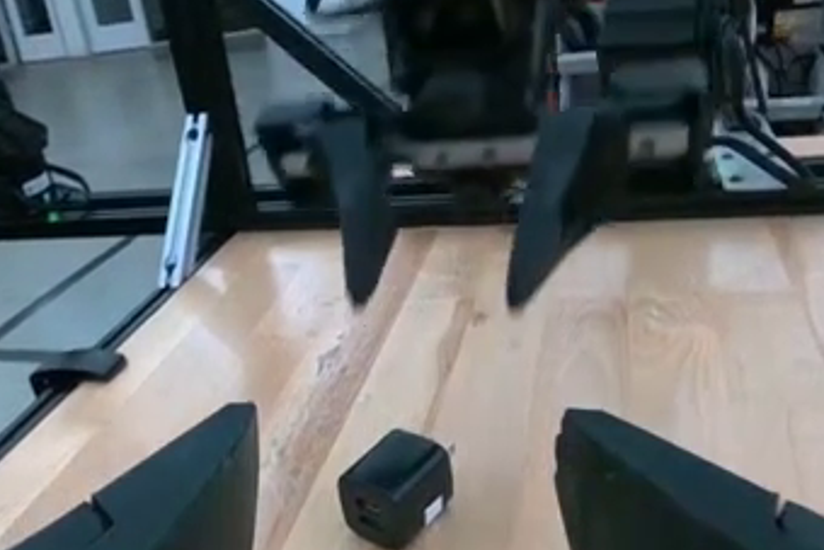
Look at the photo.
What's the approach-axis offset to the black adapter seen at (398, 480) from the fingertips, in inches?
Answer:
roughly 6.9 inches
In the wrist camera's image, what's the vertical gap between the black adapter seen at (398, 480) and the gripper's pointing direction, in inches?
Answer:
down: 4.8 inches
